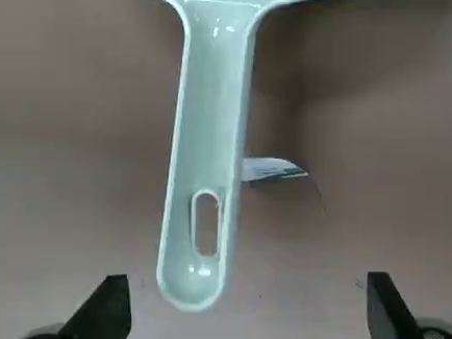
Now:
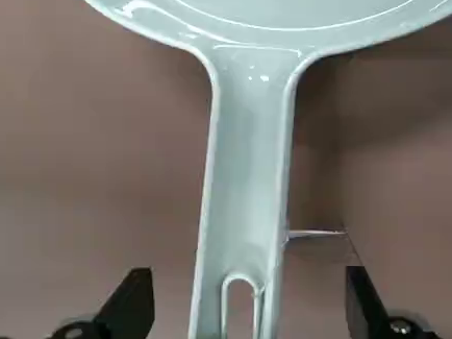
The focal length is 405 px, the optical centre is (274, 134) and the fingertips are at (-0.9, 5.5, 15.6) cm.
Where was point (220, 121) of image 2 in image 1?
[190, 62]
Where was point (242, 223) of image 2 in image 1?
[209, 153]
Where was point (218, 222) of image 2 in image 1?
[188, 151]
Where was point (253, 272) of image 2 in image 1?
[217, 188]
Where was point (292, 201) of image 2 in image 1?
[257, 140]
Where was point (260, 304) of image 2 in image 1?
[222, 213]
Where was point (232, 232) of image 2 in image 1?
[201, 160]
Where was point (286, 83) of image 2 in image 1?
[245, 28]
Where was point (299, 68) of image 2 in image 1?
[256, 15]
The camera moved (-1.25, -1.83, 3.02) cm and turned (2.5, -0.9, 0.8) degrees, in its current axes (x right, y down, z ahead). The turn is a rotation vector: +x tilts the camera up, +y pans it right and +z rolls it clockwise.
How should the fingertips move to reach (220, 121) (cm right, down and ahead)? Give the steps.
Match in image 1: (190, 62)
Lens distortion: small
With the camera's turn undone = (190, 62) rotated by (-2.5, 0.9, -0.8) degrees = (196, 81)
Disparity in y = 81 − 121 = -40 px
Pixels from centre = 81 − 134 = -53 px
Depth = (focal length × move down − pixels from centre × move ahead) ÷ disparity = (405 × (-1.83) − (-53) × 3.02) ÷ (-40) = (-741.15 − (-160.06)) ÷ (-40) = -581.09 ÷ (-40) = 14.5 cm
Right of the camera = (x − centre x) × depth ÷ focal length = (220 − 274) × 14.5 ÷ 405 = -1.9 cm
Down from the camera = (y − centre y) × depth ÷ focal length = (121 − 134) × 14.5 ÷ 405 = -0.5 cm
Offset = (right, down, depth) − fingertips = (-1.9, -0.5, 14.5) − (-0.9, 5.5, 15.6) = (-1.0, -6.0, -1.1) cm
Between the fingers? no
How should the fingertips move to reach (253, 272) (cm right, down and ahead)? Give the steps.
Match in image 1: (217, 188)
Lens distortion: small
With the camera's turn undone = (217, 188) rotated by (-2.5, 0.9, -0.8) degrees = (224, 207)
Disparity in y = 207 − 272 = -65 px
Pixels from centre = 207 − 134 = 73 px
Depth = (focal length × move down − pixels from centre × move ahead) ÷ disparity = (405 × (-1.83) − 73 × 3.02) ÷ (-65) = (-741.15 − 220.46) ÷ (-65) = -961.61 ÷ (-65) = 14.8 cm
Right of the camera = (x − centre x) × depth ÷ focal length = (253 − 274) × 14.8 ÷ 405 = -0.8 cm
Down from the camera = (y − centre y) × depth ÷ focal length = (272 − 134) × 14.8 ÷ 405 = 5.0 cm
Offset = (right, down, depth) − fingertips = (-0.8, 5.0, 14.8) − (-0.9, 5.5, 15.6) = (0.1, -0.5, -0.8) cm
Between the fingers? yes
